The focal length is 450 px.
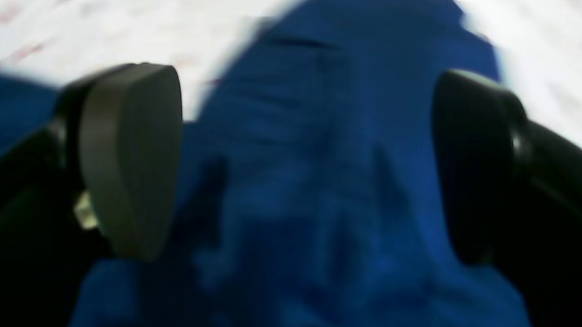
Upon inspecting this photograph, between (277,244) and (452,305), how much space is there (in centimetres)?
9.6

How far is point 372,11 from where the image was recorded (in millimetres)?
242

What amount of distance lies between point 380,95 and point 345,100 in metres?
0.02

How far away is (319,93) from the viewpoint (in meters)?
0.24

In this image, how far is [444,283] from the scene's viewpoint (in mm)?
236

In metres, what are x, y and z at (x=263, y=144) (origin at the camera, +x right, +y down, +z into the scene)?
(-0.015, -0.011, 0.246)

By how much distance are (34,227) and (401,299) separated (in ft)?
0.67

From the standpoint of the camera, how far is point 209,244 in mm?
246

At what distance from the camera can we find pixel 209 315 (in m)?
0.25

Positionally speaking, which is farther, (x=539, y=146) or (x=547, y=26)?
(x=547, y=26)

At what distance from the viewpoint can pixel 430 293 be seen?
0.24 metres

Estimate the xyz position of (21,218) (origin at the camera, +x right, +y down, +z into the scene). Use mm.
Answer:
(-39, 8, 67)

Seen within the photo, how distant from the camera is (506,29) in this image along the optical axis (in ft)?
0.77

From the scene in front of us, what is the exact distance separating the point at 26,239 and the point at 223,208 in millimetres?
178

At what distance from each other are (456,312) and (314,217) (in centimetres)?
8.8

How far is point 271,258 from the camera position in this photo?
0.24 m

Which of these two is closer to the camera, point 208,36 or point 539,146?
point 539,146

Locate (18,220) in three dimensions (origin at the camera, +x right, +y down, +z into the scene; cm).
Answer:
(-4.0, 0.8, 6.6)

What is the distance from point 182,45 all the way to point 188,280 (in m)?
0.13

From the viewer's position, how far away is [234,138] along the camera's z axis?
247 mm
